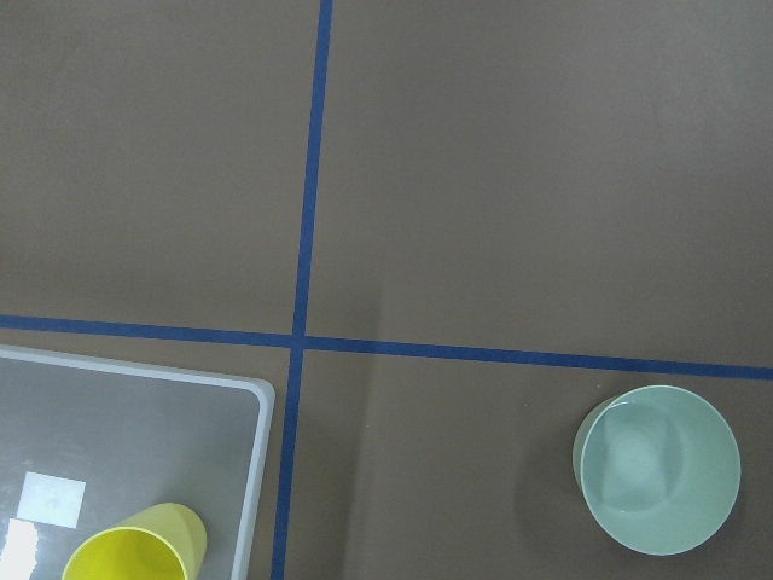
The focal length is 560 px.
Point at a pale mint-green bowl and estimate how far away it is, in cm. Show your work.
Position in the image: (656, 459)
Endpoints: (586, 501), (733, 438)
Size in the image = sqrt((733 - 586)^2 + (501 - 438)^2) = 160 px
Real size ≈ 11.8 cm
Depth = focal length * real size / size in the image = 560 * 11.8 / 160 = 41.3 cm
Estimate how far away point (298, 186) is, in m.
0.45
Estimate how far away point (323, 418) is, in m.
0.44
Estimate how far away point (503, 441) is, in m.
0.44
